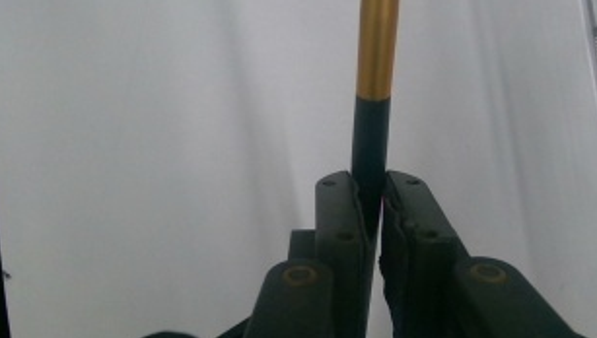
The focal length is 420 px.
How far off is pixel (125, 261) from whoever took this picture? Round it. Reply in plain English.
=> The camera is separated from pixel (125, 261) by 0.18 m.
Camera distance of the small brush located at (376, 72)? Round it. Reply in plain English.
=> Measured from the camera, the small brush located at (376, 72) is 0.08 m away.
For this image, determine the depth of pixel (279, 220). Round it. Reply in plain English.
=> Pixel (279, 220) sits 0.17 m from the camera.
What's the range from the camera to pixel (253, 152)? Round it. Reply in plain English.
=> The z-distance from the camera to pixel (253, 152) is 0.17 m.
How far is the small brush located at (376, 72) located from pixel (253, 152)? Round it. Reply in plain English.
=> The direct distance between the small brush located at (376, 72) and pixel (253, 152) works out to 0.10 m.
